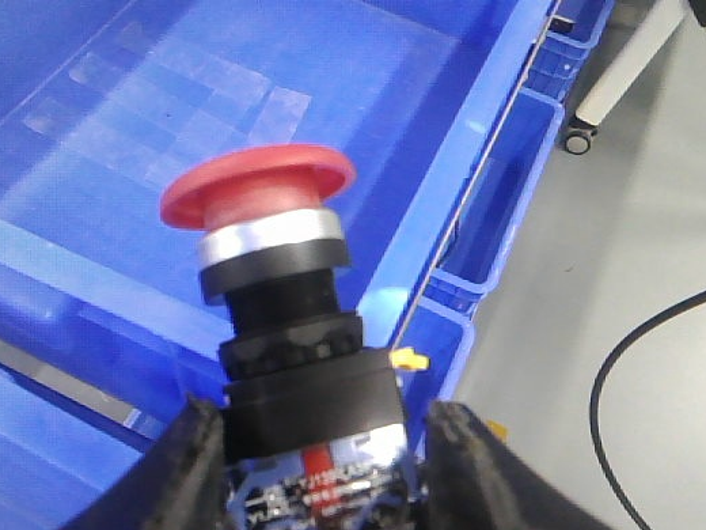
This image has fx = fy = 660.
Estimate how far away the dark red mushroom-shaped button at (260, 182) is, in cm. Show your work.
Physical size ≈ 3.7 cm
Edge pixels: (160, 205), (352, 163)
Size in the image = √((352 − 160)² + (205 − 163)²) = 197 px
Distance from the camera = focal length × physical size / size in the image = 660 × 3.7 / 197 = 12.4 cm
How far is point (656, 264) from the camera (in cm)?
126.8
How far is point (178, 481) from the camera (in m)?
0.089
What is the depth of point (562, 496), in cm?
8.5
